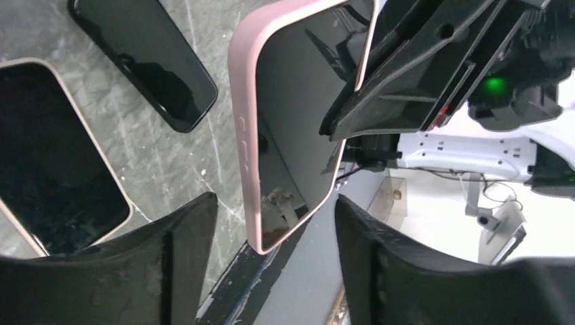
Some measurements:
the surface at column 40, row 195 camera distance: 21.7 cm.
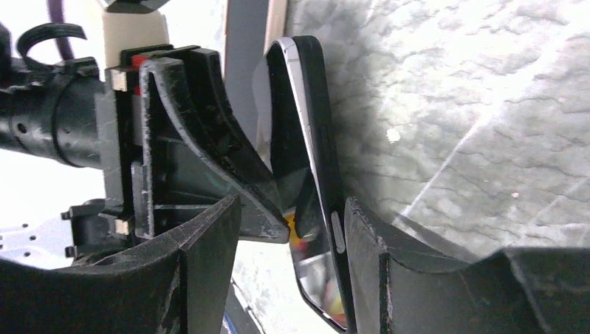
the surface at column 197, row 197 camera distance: 18.3 cm.
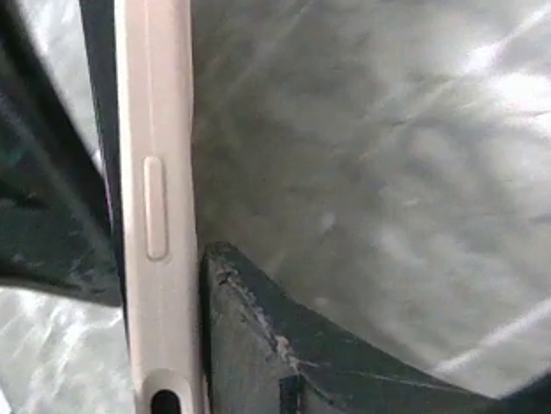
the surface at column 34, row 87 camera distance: 16.4 cm.
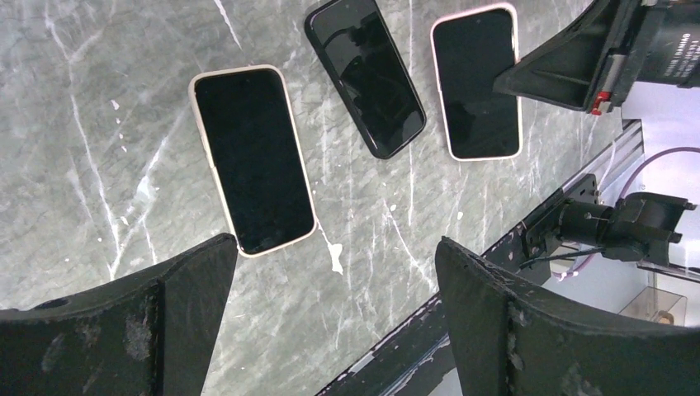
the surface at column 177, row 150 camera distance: 27.1 cm.
